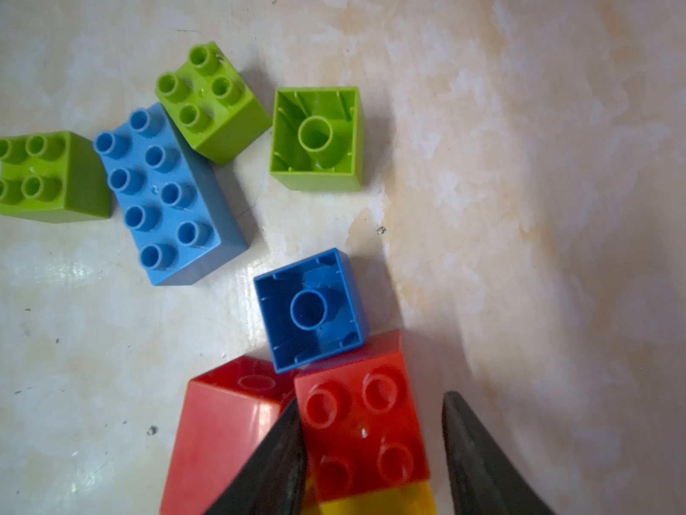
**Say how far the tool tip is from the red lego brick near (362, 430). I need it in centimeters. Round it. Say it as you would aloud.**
two centimetres

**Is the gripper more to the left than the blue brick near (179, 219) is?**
no

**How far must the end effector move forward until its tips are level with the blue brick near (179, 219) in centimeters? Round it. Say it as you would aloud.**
four centimetres

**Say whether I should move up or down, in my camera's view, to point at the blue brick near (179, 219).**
up

